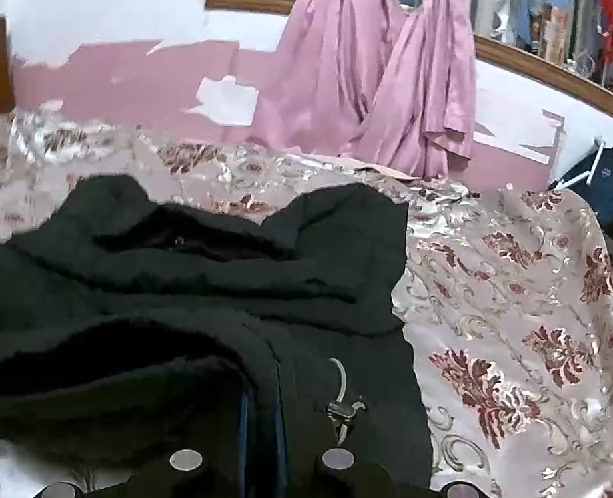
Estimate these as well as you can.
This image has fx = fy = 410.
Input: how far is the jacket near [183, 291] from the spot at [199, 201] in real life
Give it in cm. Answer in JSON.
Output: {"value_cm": 42.0}
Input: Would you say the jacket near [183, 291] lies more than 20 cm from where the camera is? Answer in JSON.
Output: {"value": true}
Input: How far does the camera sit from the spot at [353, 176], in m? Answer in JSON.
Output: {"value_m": 1.147}
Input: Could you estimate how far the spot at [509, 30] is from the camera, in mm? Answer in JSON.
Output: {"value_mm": 1149}
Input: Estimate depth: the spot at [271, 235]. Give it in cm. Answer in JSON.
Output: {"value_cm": 47.0}
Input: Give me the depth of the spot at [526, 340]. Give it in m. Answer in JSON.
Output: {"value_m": 0.638}
